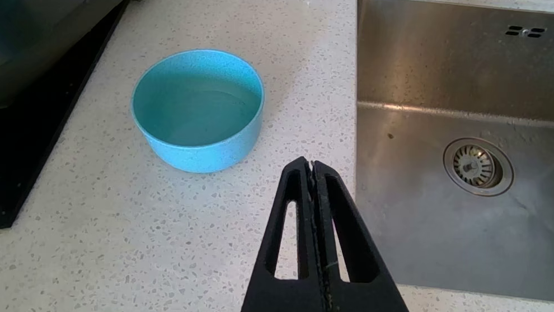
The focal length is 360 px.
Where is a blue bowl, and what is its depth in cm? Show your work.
Location: (197, 108)
Edges: (190, 172), (203, 49)
Size in the image = √((203 - 190)² + (172 - 49)²) = 124 px
Actual size ≈ 11.4 cm
Depth = focal length · actual size / size in the image = 360 · 11.4 / 124 = 33.1 cm
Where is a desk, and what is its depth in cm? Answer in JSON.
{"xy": [85, 264], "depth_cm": 27.8}
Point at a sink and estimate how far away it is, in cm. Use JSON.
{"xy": [476, 68], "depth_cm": 47.4}
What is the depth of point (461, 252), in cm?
42.7
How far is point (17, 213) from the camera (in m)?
0.30
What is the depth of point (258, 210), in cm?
30.0
